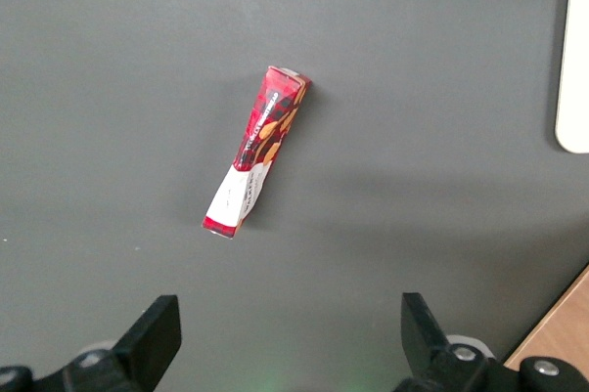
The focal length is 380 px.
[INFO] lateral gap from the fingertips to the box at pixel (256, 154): Left: 2.2 in
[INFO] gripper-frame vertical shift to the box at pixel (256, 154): Up: 1.2 in
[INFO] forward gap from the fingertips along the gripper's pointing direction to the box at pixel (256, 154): 11.4 in
